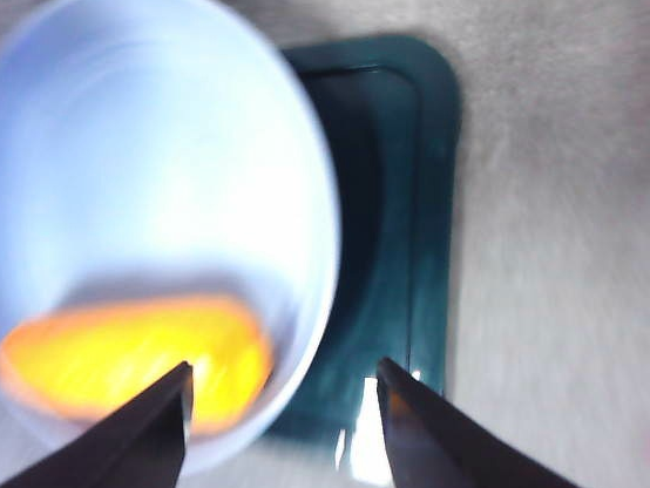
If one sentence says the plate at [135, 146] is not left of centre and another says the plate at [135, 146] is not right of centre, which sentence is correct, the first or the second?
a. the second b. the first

a

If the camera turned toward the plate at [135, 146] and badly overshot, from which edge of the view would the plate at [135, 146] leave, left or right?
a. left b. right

b

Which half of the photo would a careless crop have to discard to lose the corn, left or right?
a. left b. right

a

